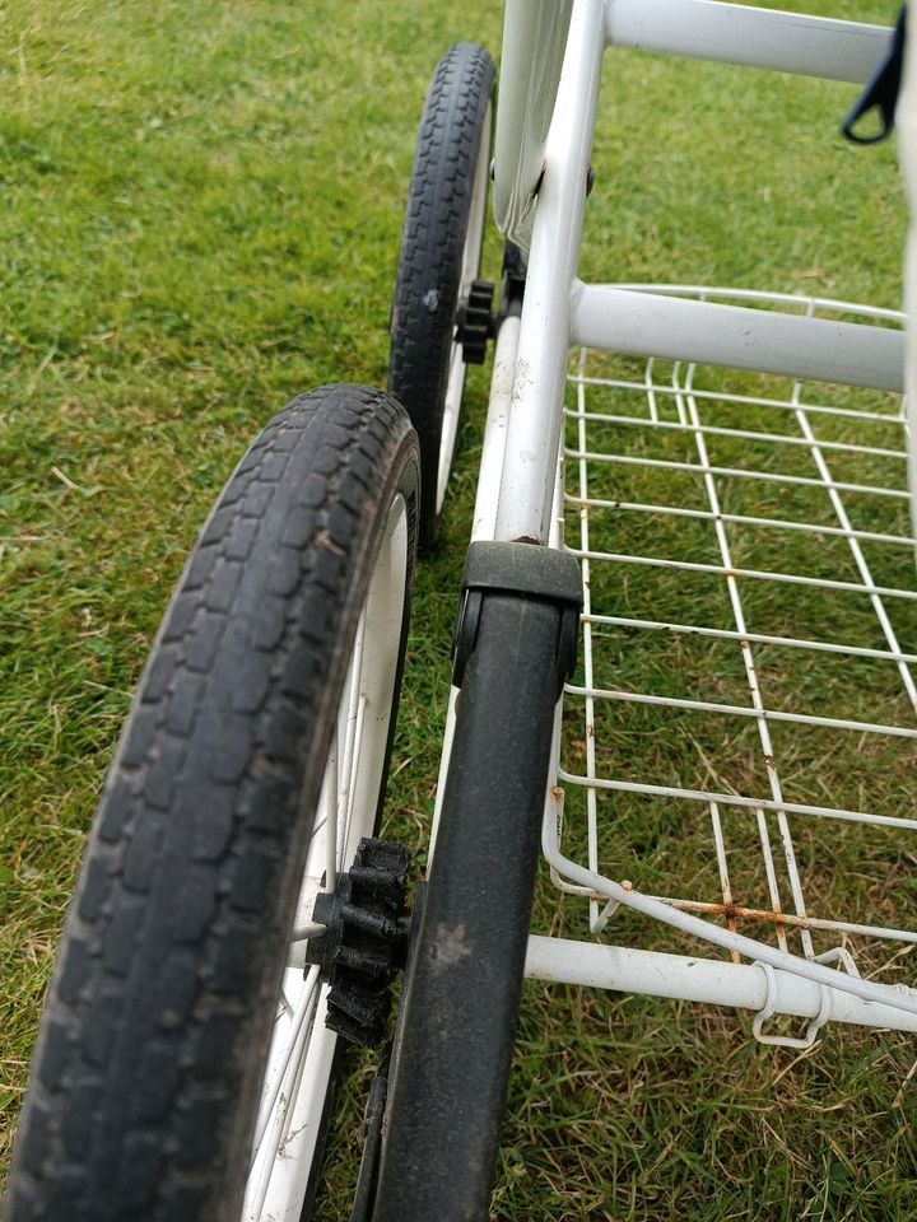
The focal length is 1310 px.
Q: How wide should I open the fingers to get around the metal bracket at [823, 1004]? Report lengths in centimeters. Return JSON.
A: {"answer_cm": 3.2}
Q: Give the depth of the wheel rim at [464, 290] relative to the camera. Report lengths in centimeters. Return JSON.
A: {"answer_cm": 78.2}
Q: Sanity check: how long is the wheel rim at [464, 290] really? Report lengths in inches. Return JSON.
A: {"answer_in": 9.9}
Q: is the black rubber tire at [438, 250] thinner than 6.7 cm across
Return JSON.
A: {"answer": true}
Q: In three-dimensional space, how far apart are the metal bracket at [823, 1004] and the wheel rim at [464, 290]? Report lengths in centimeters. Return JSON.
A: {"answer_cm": 48.5}
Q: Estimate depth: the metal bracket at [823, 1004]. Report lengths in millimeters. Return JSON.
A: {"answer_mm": 443}
